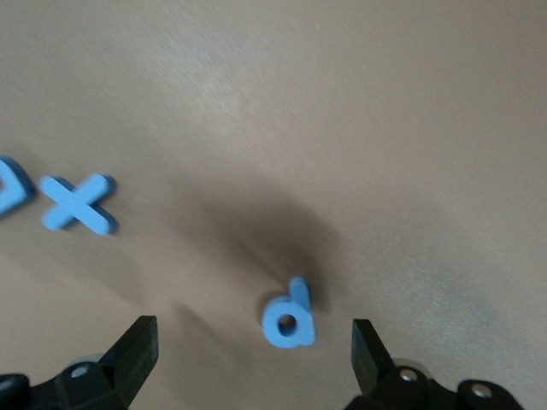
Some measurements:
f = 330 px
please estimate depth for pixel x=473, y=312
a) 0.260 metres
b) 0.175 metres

b) 0.175 metres

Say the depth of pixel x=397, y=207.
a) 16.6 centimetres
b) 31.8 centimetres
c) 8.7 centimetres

a) 16.6 centimetres

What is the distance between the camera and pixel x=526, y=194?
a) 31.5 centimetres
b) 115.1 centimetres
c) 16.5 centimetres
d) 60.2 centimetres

c) 16.5 centimetres

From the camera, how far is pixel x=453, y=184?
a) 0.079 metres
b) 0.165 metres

b) 0.165 metres

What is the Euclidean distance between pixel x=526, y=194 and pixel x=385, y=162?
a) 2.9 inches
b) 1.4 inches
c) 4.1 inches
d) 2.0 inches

a) 2.9 inches

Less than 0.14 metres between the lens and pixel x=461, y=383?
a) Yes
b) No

a) Yes

